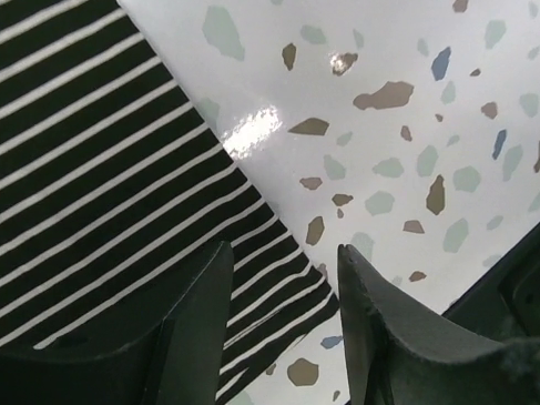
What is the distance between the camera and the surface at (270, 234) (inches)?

8 in

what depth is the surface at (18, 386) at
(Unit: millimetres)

44 mm

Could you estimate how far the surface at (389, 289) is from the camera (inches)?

4 in

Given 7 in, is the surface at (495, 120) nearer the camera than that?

no

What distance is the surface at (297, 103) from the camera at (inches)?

7 in

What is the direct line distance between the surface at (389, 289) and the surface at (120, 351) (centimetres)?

6 cm

